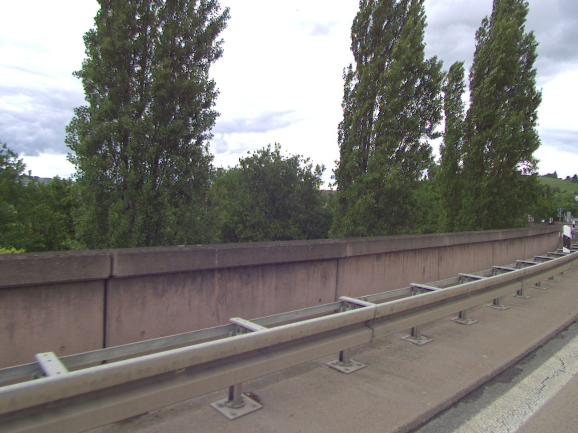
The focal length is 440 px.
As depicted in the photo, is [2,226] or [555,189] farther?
[555,189]

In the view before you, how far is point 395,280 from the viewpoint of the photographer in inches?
262

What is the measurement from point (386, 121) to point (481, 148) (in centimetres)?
1049

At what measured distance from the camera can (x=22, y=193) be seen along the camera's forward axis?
903 inches

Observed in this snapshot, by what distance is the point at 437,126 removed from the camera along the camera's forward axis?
20.9 metres

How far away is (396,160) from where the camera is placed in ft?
65.0

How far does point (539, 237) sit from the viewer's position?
1370 cm

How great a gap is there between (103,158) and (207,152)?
146 inches

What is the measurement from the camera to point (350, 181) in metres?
22.6

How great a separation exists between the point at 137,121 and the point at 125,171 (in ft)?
4.58

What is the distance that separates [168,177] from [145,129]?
111 inches

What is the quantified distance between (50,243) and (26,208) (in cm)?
557

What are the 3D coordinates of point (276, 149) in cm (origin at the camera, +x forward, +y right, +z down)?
(3769, -112, -549)

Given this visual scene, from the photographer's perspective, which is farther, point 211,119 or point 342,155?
point 342,155

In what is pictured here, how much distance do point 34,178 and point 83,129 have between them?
14.5 m

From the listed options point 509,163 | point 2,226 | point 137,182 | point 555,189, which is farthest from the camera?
point 555,189

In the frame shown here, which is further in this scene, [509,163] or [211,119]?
[509,163]

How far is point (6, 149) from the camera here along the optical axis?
2437 centimetres

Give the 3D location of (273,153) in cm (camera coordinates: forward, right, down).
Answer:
(3726, -134, -510)

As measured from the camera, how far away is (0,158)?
23.1 metres

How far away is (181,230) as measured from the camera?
12916 mm

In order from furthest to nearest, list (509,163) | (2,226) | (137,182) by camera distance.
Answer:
(509,163) > (2,226) > (137,182)

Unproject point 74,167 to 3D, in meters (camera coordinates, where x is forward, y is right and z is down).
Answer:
(12.56, -6.33, -1.40)
